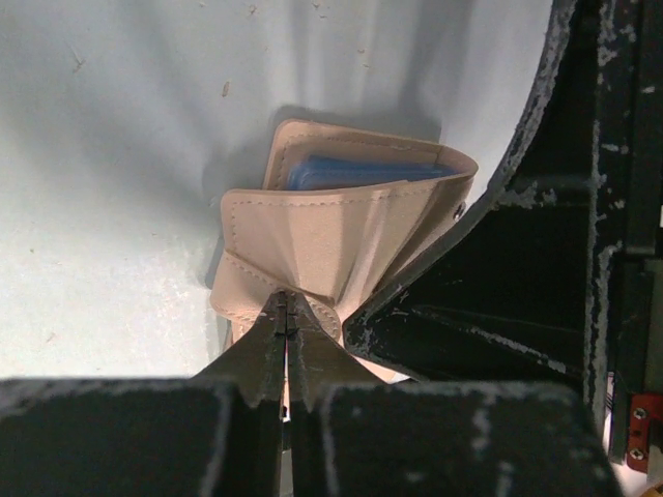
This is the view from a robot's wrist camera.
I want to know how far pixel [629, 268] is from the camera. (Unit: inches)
Approx. 3.2 inches

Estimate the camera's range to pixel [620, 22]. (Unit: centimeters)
Approx. 6.9 centimeters

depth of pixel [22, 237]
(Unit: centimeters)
Approx. 11.6 centimeters

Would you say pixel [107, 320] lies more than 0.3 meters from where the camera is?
No

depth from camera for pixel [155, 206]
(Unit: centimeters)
Approx. 12.8 centimeters

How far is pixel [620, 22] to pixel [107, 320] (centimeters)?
Approx. 14.9 centimeters

